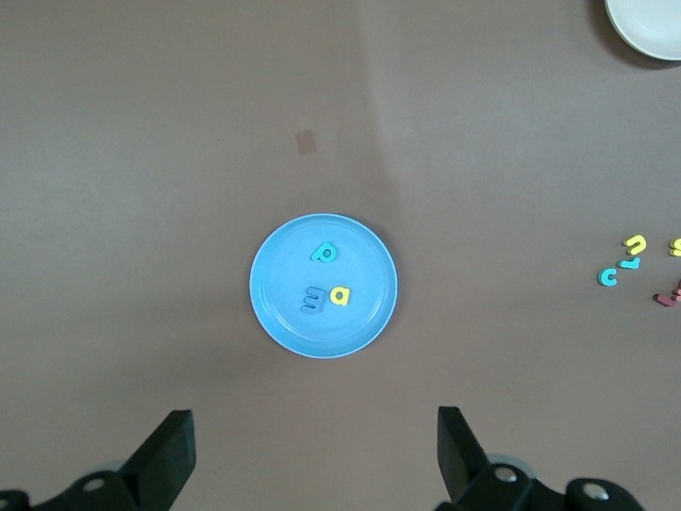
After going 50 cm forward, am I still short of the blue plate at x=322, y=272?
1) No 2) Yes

1)

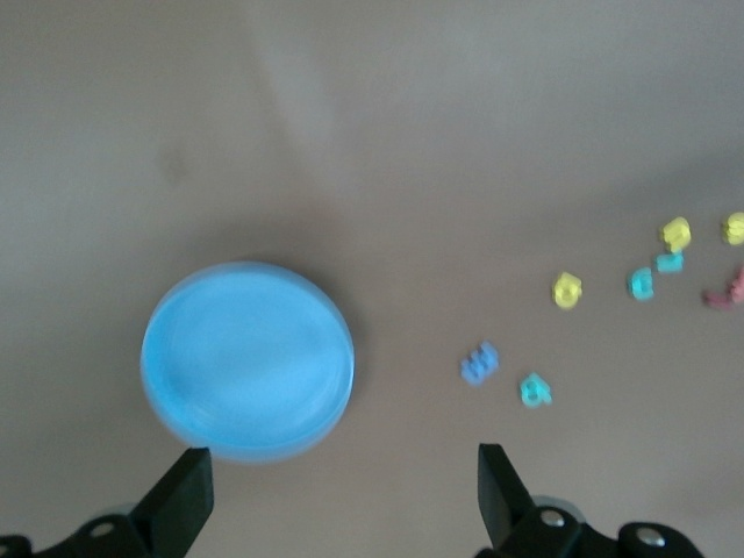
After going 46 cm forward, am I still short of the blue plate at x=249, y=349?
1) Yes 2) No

2)

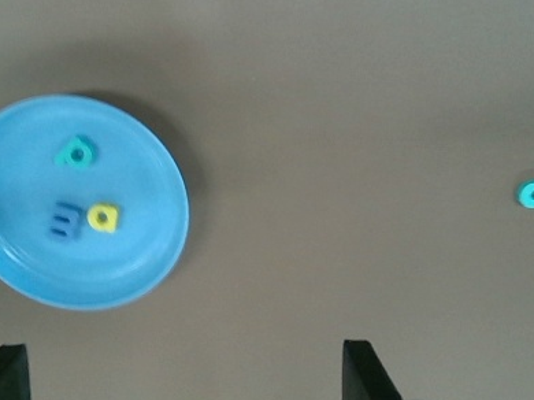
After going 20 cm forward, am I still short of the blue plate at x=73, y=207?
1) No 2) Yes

2)

